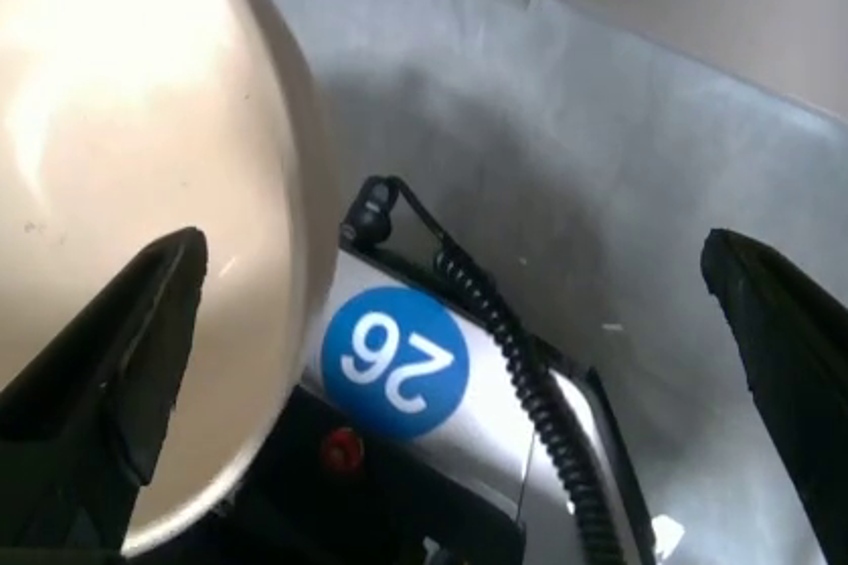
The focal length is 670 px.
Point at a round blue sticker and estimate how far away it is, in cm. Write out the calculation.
Pixel: (397, 367)
Endpoints: (342, 307), (447, 413)
Size in pixels = √((447 − 342)² + (413 − 307)²) = 149 px
True size ≈ 9.5 cm
Distance = focal length × true size ÷ size in pixels = 670 × 9.5 ÷ 149 = 42.7 cm
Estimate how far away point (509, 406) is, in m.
0.409
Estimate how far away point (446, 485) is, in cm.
42.9
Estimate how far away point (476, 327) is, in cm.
41.3
